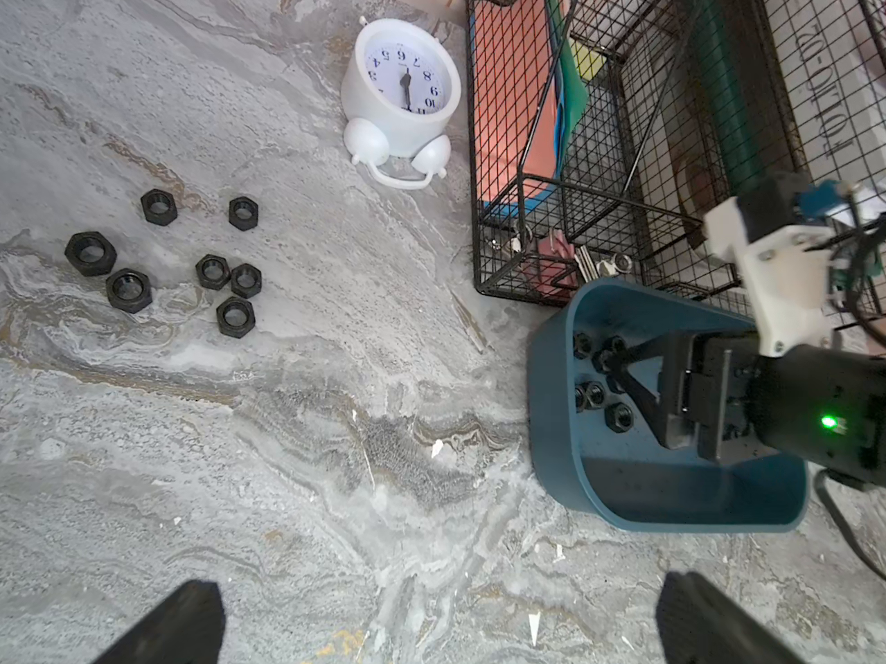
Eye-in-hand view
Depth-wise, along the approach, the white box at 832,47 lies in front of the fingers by 0.306 metres.
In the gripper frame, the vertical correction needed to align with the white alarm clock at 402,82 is 0.084 metres up.
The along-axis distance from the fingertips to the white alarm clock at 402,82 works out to 0.334 metres.
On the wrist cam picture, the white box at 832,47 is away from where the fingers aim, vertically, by 0.105 metres up.
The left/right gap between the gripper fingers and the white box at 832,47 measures 0.271 metres to the right.
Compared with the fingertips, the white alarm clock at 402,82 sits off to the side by 0.029 metres to the left.
